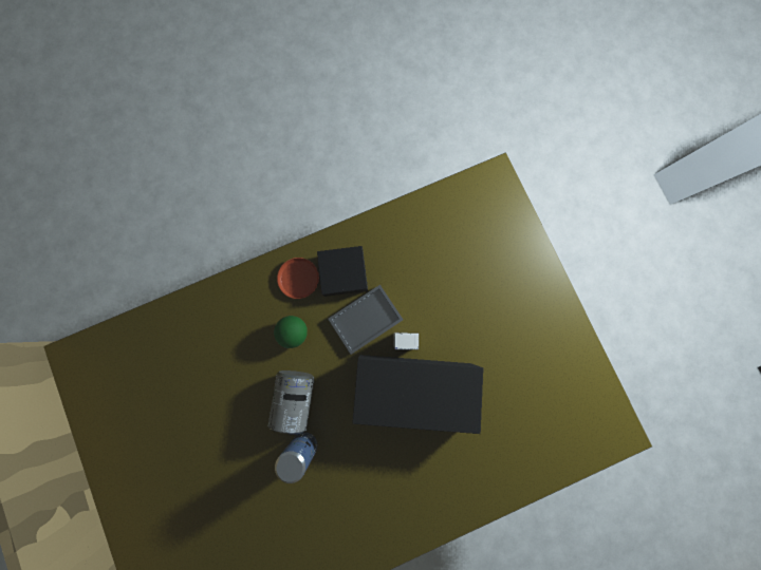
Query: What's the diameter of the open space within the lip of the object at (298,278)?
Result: approximately 0.086m
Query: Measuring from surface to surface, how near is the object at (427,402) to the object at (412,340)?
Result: approximately 0.020m
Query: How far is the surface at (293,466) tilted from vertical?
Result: approximately 90°
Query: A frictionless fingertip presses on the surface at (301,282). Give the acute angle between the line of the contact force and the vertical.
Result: approximately 0°
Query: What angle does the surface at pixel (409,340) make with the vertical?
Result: approximately 90°
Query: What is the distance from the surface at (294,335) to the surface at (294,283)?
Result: approximately 0.126m
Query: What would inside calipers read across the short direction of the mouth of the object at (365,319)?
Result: approximately 0.077m
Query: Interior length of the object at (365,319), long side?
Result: approximately 0.119m
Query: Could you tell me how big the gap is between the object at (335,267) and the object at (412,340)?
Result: approximately 0.106m
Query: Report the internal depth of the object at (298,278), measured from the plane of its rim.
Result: approximately 0.011m
